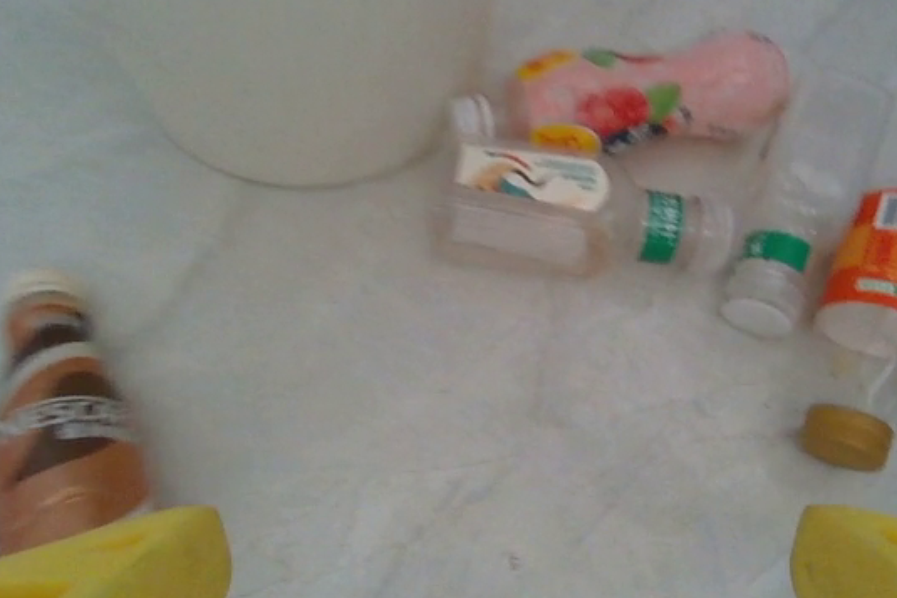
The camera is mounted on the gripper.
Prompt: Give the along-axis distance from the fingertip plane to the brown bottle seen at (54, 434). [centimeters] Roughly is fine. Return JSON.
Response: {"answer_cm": 14}

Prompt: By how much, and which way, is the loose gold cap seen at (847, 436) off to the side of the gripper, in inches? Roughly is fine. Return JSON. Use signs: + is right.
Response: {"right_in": 6}

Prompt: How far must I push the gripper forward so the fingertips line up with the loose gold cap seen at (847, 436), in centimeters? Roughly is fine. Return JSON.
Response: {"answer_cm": 18}

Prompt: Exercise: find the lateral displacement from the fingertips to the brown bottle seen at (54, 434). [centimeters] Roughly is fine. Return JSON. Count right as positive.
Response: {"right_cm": -18}

